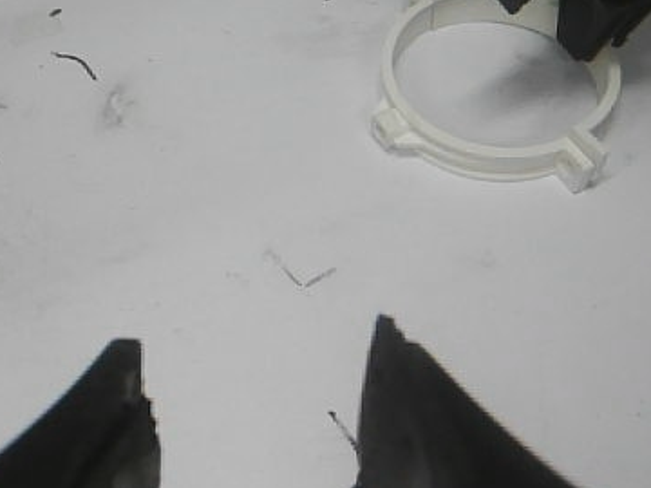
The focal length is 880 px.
> In this picture, how far from the camera is the spot at pixel (237, 308)? Use millimetres. Format: JSON
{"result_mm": 405}
> Work out how far the spot at pixel (181, 78) is from the camera's viewpoint. Use millimetres. Format: JSON
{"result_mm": 479}
> Estimate, in the real 3D scene, the distance from the spot at pixel (37, 38) to the spot at pixel (93, 485). Use millimetres. Format: JSON
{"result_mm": 452}
> Identify whichever of the spot at pixel (20, 109) and the spot at pixel (47, 402) lies farther from the camera. Format: JSON
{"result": "spot at pixel (20, 109)"}
